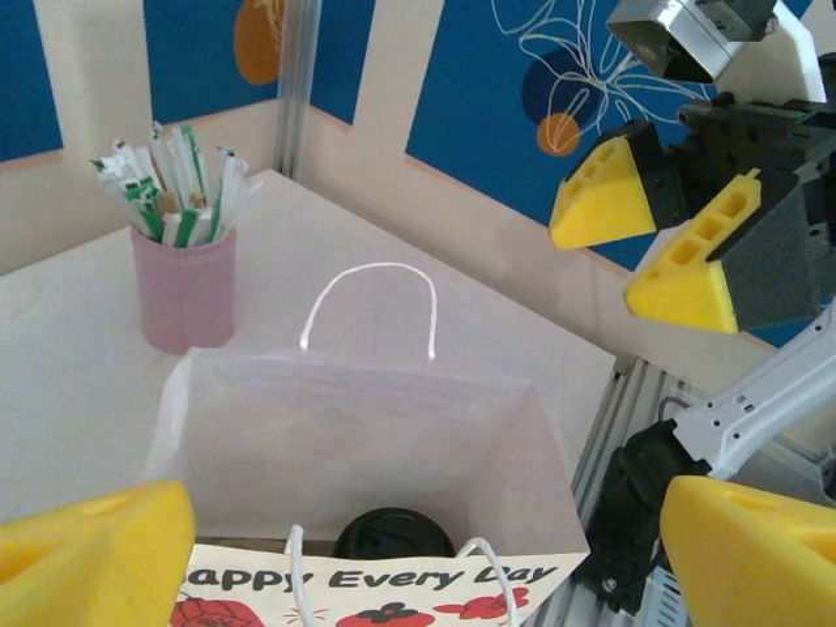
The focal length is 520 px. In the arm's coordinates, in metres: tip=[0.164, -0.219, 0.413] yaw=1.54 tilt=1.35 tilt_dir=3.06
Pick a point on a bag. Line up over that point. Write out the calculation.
Bag: at (280, 443)
Going straight down, the gripper lands: below the picture
Gap right in the picture ≈ -0.048 m
Gap up in the picture ≈ 0.166 m
Picture right, in the arm's axes = (cos(yaw), sin(yaw)) = (cos(1.54), sin(1.54)) = (0.031, 1.000)
Picture up, in the arm's axes = (-sin(yaw), cos(yaw)) = (-1.000, 0.031)
Move = gap right * picture right + gap up * picture up = -0.048 * (0.031, 1.000) + 0.166 * (-1.000, 0.031) = (-0.167, -0.043) m
Target = tip + move = (0.164, -0.219) + (-0.167, -0.043) = (-0.003, -0.262) m
Distance to move = sqrt((-0.167)^2 + (-0.043)^2) = 0.172 m
Already lined up (within 0.02 m)? 0.172 >= 0.02, so no
